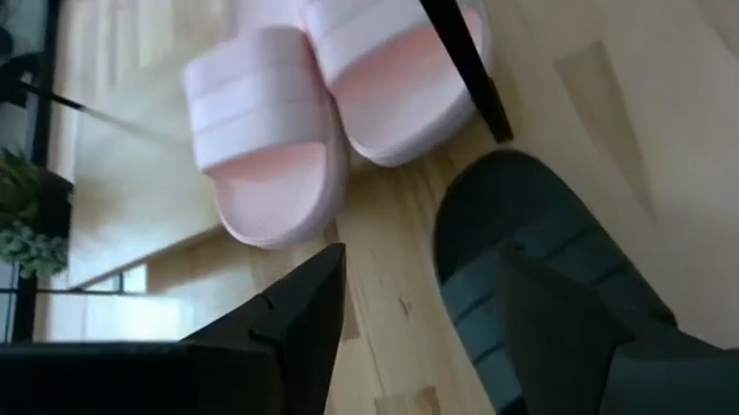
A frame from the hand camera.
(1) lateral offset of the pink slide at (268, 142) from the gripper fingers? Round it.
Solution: left by 3 in
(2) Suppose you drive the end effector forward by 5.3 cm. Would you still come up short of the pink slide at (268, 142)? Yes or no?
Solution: yes
